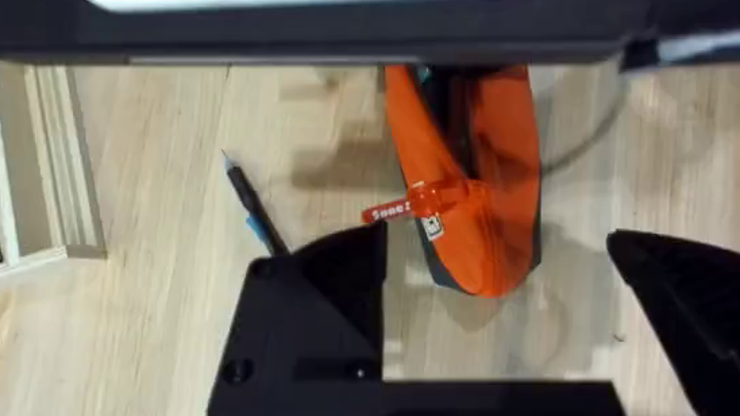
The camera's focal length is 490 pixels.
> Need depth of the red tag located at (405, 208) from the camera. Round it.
0.27 m
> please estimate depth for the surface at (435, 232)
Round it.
0.30 m
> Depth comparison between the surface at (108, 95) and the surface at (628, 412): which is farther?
the surface at (108, 95)
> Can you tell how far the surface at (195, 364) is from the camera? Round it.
0.37 m
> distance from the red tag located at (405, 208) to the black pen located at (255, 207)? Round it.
0.15 m
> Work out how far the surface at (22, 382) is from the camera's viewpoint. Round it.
0.38 m
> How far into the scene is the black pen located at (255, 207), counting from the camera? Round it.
0.37 m
